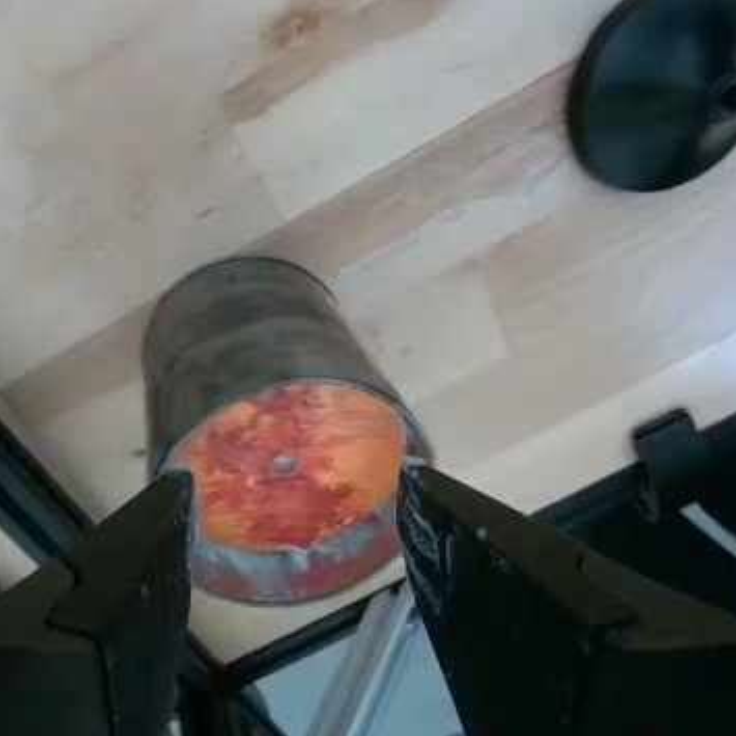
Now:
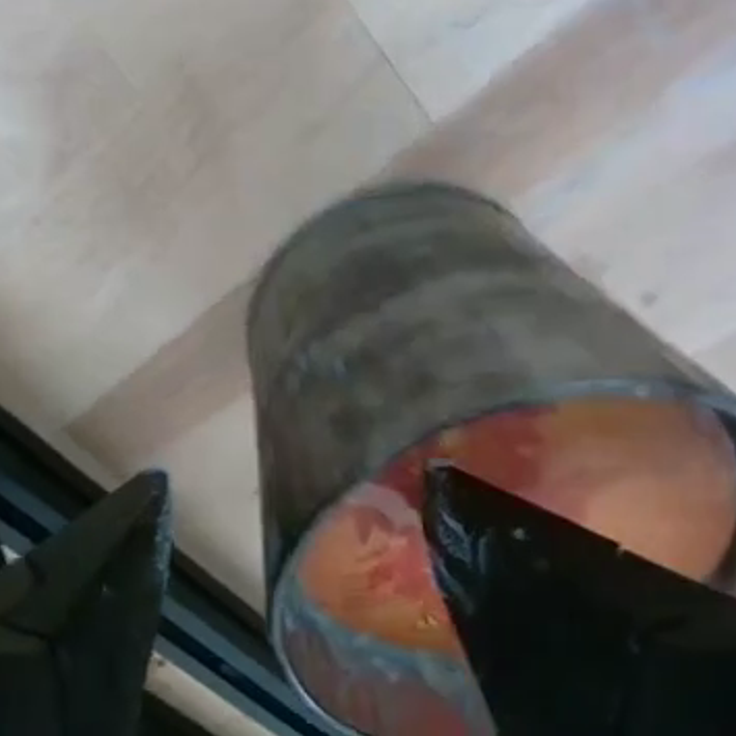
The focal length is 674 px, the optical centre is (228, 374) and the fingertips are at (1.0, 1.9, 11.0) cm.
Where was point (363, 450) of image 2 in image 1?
[214, 403]
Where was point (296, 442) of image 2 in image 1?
[178, 399]
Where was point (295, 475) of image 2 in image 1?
[175, 416]
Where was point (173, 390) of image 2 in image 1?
[75, 376]
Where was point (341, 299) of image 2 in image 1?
[212, 322]
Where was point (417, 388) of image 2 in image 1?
[246, 373]
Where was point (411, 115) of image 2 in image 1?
[271, 214]
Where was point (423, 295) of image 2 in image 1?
[259, 327]
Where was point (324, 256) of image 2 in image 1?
[205, 295]
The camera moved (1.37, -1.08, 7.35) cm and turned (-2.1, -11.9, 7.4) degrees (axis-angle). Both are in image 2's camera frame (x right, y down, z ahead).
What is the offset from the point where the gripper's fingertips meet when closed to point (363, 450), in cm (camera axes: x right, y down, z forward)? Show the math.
Same point in image 1: (214, 403)
Lens distortion: small
Corrected for the turn = (214, 403) rotated by (2.1, 11.9, -7.4) degrees = (357, 371)
Shift in y = 371 - 450 = -79 px
Pixels from centre = 371 - 374 = -3 px
Depth = (focal length * move down - pixels from centre * move ahead) / shift = (674 * (-1.08) - (-3) * 7.35) / (-79) = (-727.92 - (-22.05)) / (-79) = -705.87 / (-79) = 8.9 cm
Right of the camera = (x - centre x) * depth / focal length = (363 - 228) * 8.9 / 674 = 1.8 cm
Down from the camera = (y - centre y) * depth / focal length = (450 - 374) * 8.9 / 674 = 1.0 cm
From the fingertips = (right, down, depth) - fingertips = (1.8, 1.0, 8.9) - (1.0, 1.9, 11.0) = (0.8, -0.9, -2.1) cm
Between the fingers? maybe
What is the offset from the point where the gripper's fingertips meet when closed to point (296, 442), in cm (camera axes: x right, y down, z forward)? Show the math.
Same point in image 1: (178, 399)
Lens distortion: small
Corrected for the turn = (178, 399) rotated by (2.1, 11.9, -7.4) degrees = (320, 372)
Shift in y = 372 - 442 = -70 px
Pixels from centre = 372 - 374 = -2 px
Depth = (focal length * move down - pixels from centre * move ahead) / shift = (674 * (-1.08) - (-2) * 7.35) / (-70) = (-727.92 - (-14.7)) / (-70) = -713.22 / (-70) = 10.2 cm
Right of the camera = (x - centre x) * depth / focal length = (296 - 228) * 10.2 / 674 = 1.0 cm
Down from the camera = (y - centre y) * depth / focal length = (442 - 374) * 10.2 / 674 = 1.0 cm
From the fingertips = (right, down, depth) - fingertips = (1.0, 1.0, 10.2) - (1.0, 1.9, 11.0) = (0.0, -0.9, -0.8) cm
Between the fingers? maybe
